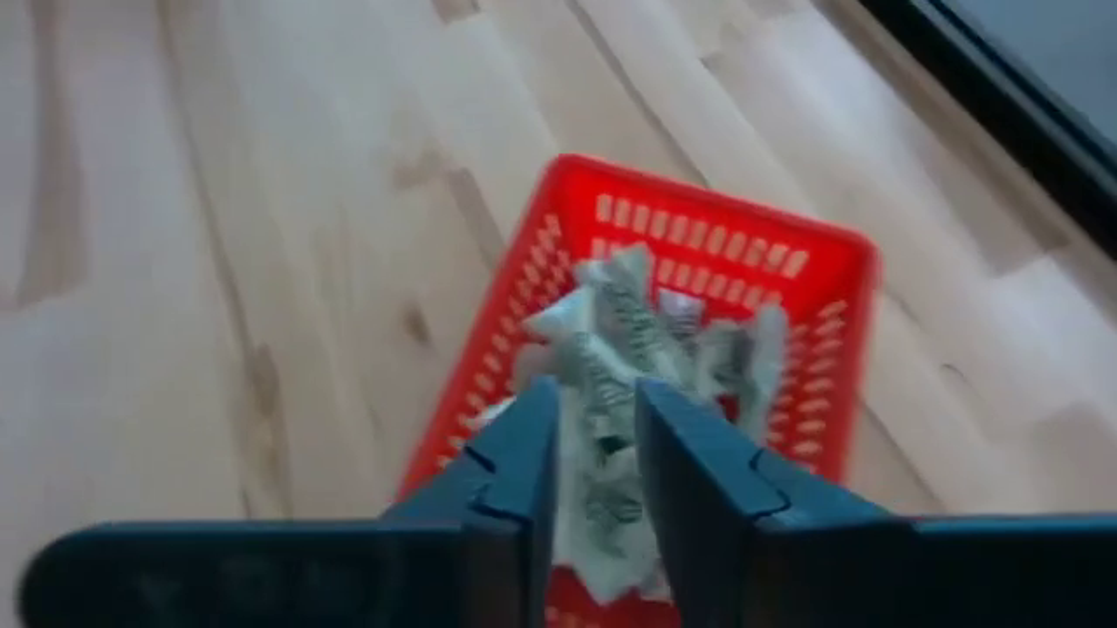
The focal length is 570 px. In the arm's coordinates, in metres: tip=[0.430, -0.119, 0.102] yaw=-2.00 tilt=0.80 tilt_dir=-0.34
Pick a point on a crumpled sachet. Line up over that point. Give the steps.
Crumpled sachet: pixel (608, 419)
Where the gripper would land: (610, 476)
Error right in the picture ≈ 0.000 m
Error up in the picture ≈ 0.017 m
Picture right, in the arm's axes = (cos(yaw), sin(yaw)) = (cos(-2.00), sin(-2.00)) = (-0.416, -0.909)
Picture up, in the arm's axes = (-sin(yaw), cos(yaw)) = (0.909, -0.416)
Move = error right × picture right + error up × picture up = 0.000 × (-0.416, -0.909) + 0.017 × (0.909, -0.416) = (0.015, -0.007) m
New position = tip + move = (0.430, -0.119) + (0.015, -0.007) = (0.445, -0.126) m
Distance to move = √(0.015² + (-0.007)²) = 0.017 m
Lined up to begin with (within 0.02 m)? 0.017 < 0.02, so yes
